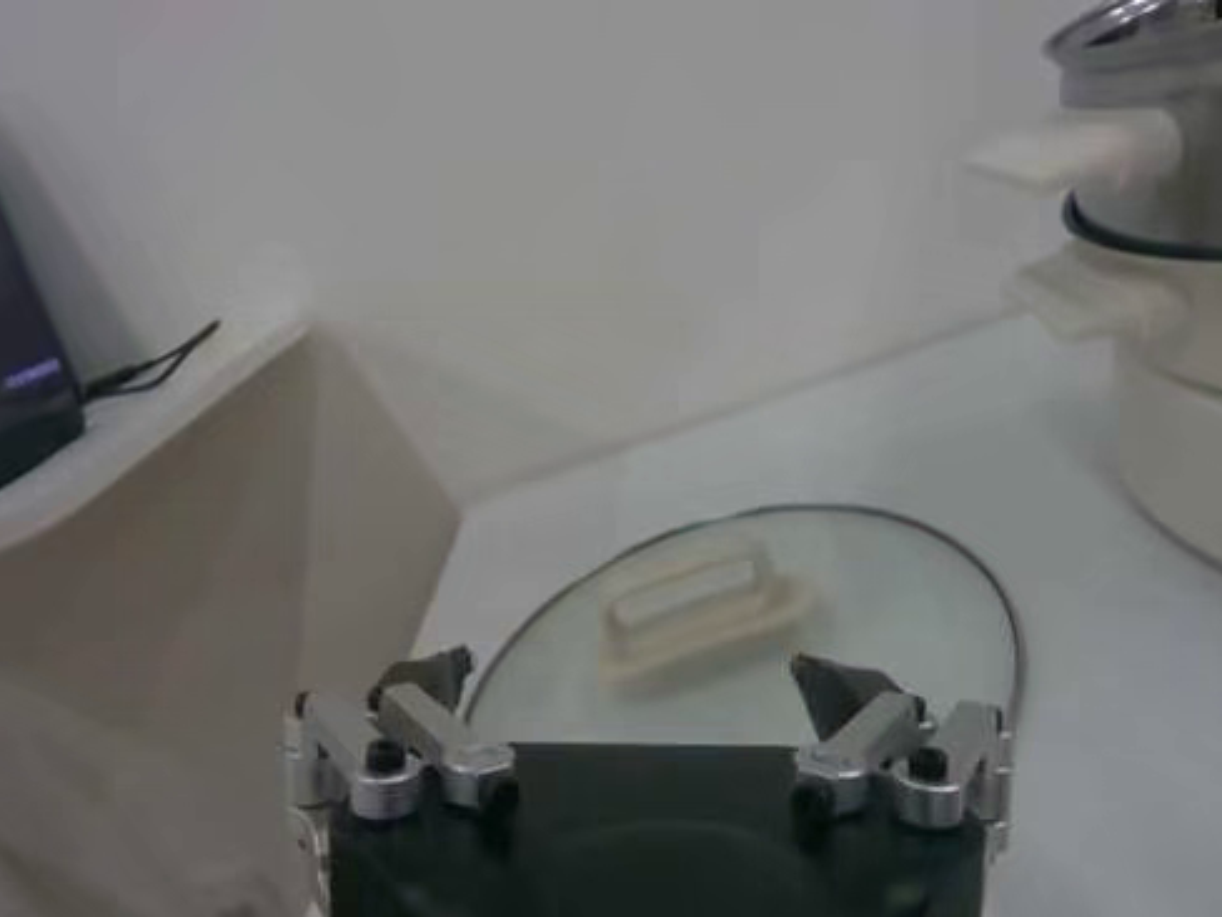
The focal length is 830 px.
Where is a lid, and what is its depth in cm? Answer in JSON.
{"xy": [644, 660], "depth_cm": 38.7}
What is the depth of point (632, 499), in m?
0.600
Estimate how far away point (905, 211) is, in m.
0.613
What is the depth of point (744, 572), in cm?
38.4
